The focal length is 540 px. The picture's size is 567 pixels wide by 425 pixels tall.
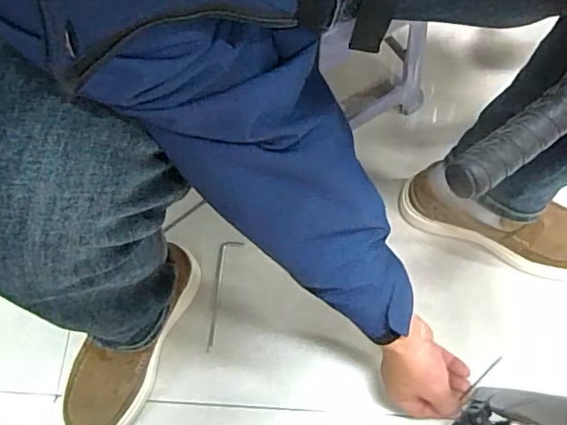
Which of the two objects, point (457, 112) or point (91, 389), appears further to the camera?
point (457, 112)

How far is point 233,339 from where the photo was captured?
75.0cm

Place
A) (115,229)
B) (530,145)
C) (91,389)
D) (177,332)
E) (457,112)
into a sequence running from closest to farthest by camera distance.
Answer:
(115,229), (530,145), (91,389), (177,332), (457,112)

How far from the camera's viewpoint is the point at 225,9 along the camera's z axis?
262 millimetres

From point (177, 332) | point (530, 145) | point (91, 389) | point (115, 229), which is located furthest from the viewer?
point (177, 332)

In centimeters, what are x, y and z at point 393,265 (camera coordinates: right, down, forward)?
(10.8, 5.2, 53.2)

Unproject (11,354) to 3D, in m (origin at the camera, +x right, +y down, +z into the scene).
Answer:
(-0.375, 0.197, 0.749)

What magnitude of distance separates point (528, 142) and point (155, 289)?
39.5 centimetres

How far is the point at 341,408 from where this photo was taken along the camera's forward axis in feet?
2.38

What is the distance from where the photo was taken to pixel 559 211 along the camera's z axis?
2.403 feet

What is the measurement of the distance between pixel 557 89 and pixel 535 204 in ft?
1.02

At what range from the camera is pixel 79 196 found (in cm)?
28.5

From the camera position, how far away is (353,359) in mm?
740

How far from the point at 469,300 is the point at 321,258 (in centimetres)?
39.6

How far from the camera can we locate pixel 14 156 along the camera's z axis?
0.895 feet

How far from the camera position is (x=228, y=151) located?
1.159 feet

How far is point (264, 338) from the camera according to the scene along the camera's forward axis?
2.464 ft

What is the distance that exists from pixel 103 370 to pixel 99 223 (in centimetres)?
44.3

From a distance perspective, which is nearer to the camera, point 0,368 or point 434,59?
point 0,368

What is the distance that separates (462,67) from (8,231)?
0.81 m

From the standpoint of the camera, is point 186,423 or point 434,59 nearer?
point 186,423

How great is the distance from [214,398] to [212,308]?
0.12 m

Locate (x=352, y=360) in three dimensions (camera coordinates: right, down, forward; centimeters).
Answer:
(9.4, 20.2, 74.0)
